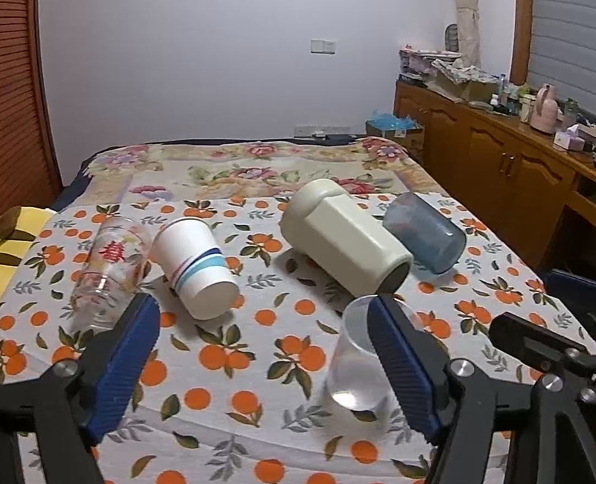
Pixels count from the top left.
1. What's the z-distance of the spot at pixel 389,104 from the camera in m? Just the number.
2.37
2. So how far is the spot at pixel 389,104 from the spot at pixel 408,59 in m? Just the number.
0.40
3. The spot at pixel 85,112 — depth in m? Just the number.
1.80
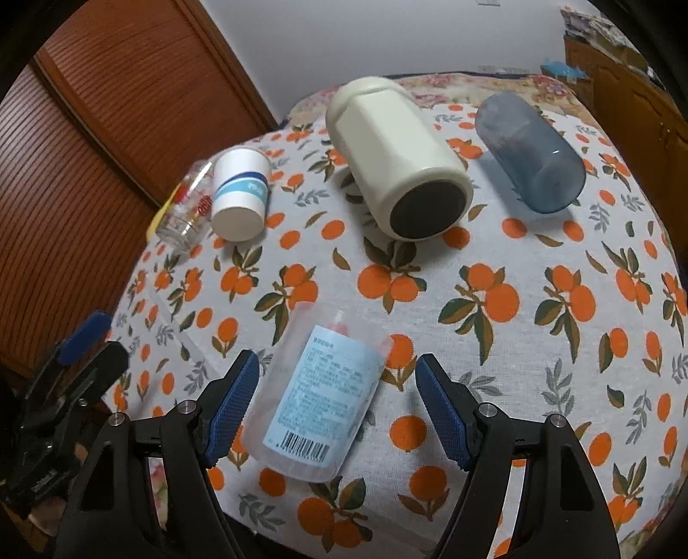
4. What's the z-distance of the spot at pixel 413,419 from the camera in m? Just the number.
0.13
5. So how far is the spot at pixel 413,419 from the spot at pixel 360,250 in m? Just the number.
0.13
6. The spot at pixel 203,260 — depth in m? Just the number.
0.27
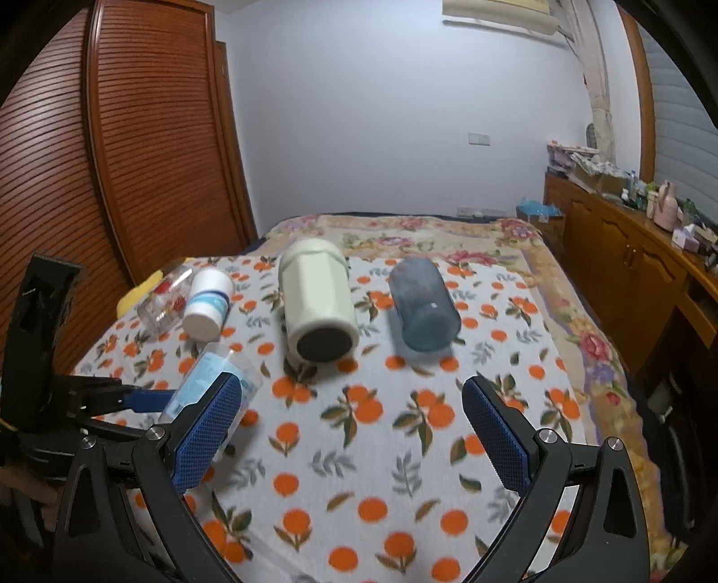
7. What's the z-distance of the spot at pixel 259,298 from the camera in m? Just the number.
0.40
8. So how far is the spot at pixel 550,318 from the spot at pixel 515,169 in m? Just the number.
1.68
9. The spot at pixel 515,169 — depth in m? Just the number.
1.74
